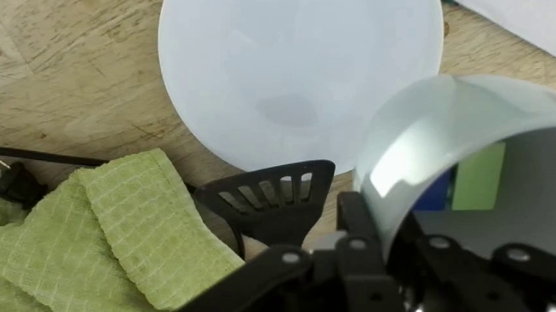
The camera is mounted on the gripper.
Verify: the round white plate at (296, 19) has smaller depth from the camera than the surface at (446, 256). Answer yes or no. no
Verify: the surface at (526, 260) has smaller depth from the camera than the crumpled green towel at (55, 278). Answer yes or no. yes
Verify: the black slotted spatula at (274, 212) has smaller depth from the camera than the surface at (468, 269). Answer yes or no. no
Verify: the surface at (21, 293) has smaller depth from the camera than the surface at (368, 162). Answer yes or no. no
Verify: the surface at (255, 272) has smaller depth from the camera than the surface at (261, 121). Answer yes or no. yes
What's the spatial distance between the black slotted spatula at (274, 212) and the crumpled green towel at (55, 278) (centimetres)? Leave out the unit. 14.5
